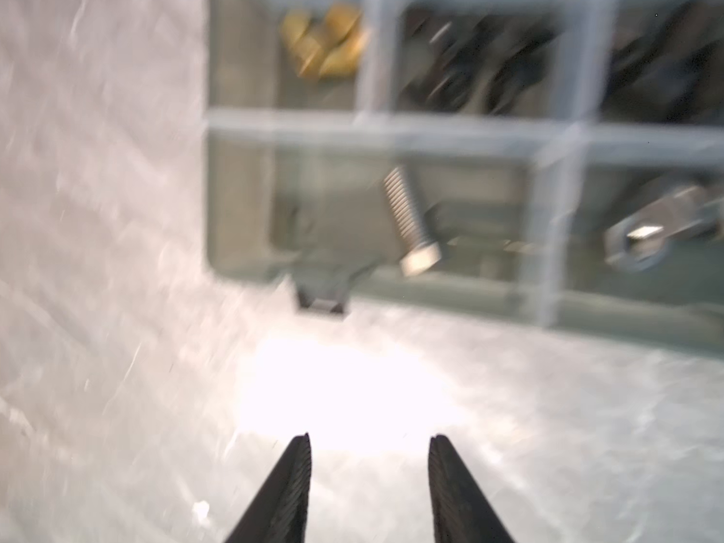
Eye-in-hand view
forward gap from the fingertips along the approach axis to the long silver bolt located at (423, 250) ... 7.8cm
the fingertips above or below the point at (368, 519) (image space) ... Above
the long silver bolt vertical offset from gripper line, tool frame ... Up 2.6cm
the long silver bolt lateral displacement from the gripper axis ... Right 2.7cm
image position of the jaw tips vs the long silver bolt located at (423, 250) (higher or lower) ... Lower
